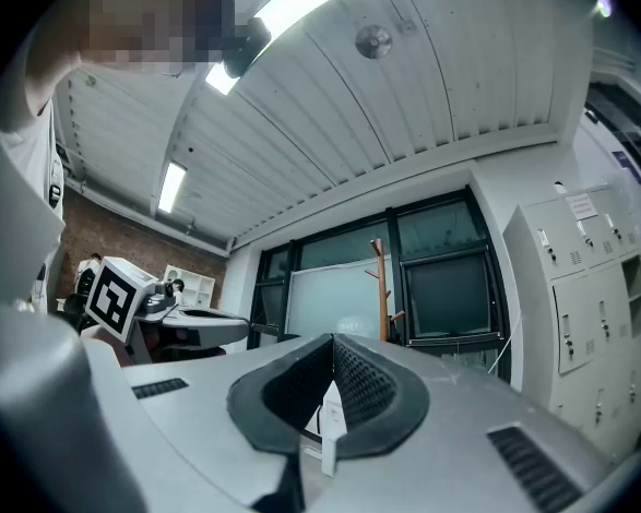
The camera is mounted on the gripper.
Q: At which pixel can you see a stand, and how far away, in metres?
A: (381, 285), 0.75 metres
